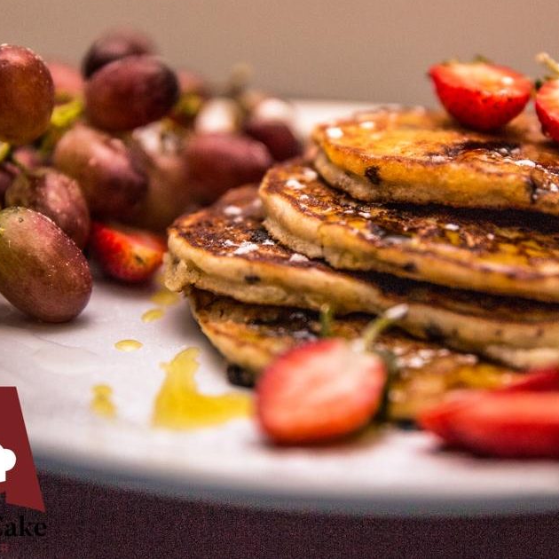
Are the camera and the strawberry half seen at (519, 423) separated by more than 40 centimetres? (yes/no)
No
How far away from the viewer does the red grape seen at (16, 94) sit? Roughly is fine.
28 centimetres
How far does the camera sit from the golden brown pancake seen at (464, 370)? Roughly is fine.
24 centimetres
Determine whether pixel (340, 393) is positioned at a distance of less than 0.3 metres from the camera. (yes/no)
Yes
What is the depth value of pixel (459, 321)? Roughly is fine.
24 centimetres
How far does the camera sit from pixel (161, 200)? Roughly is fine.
34 centimetres
